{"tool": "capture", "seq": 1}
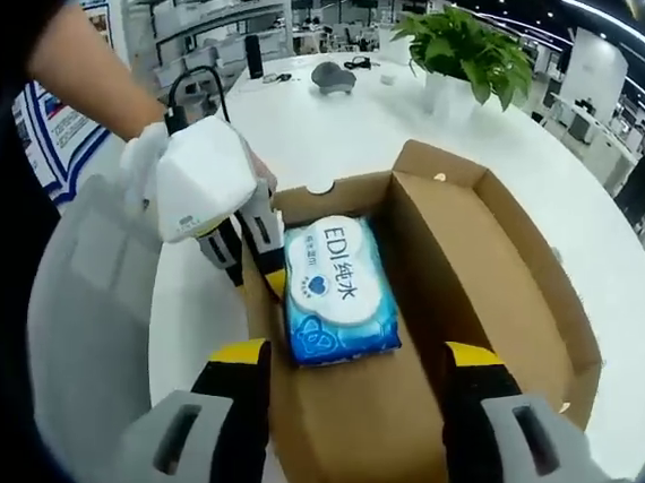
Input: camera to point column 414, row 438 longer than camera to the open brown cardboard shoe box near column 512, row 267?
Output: no
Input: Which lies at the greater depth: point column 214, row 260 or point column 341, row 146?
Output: point column 341, row 146
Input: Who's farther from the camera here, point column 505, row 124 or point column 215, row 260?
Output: point column 505, row 124
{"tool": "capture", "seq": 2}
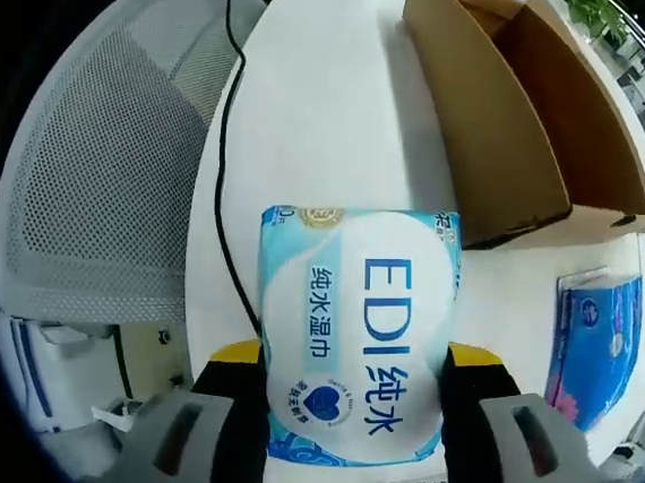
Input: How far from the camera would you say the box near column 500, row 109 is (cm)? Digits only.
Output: 7.7
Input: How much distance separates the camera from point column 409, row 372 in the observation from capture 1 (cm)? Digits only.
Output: 19.3
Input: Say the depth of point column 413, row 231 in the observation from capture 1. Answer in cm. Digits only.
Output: 20.8
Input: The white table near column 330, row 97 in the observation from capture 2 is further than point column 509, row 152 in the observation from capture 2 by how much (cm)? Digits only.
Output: 8.9
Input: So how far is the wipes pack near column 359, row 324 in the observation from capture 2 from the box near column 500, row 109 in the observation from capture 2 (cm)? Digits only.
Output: 11.7
